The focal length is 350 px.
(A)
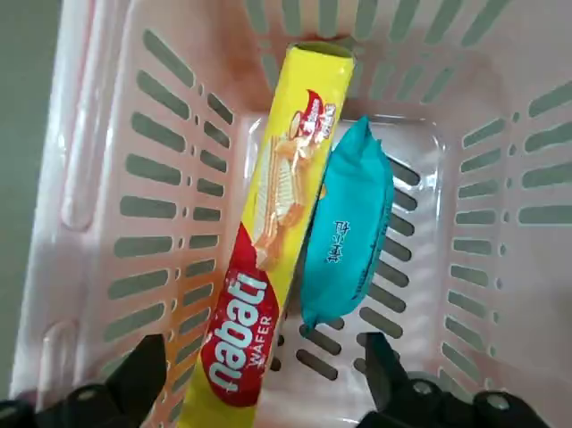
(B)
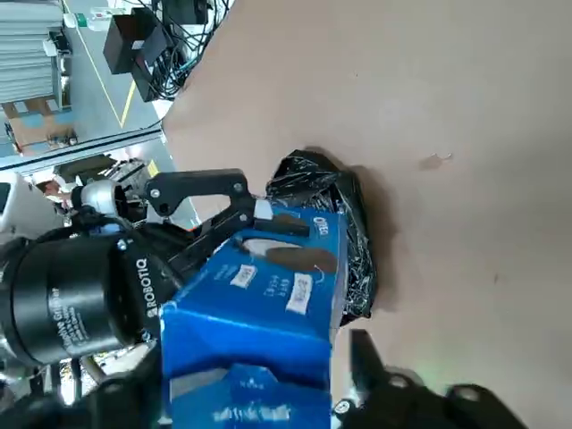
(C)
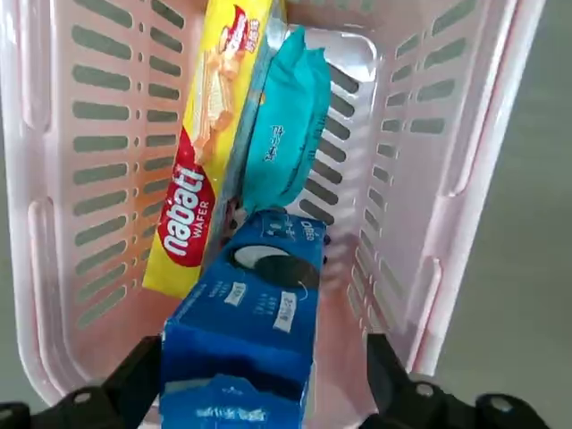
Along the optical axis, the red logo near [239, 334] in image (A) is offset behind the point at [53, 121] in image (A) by 2 in.
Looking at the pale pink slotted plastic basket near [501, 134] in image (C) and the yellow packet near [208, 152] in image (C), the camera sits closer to the pale pink slotted plastic basket.
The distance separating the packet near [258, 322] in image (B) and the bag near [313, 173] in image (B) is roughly 24 in.
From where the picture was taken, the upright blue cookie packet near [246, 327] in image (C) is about 5 in away.
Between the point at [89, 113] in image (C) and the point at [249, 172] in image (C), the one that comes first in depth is the point at [89, 113] in image (C).
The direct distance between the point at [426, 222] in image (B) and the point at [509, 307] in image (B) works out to 7 in.
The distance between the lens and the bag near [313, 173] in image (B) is 28 in.
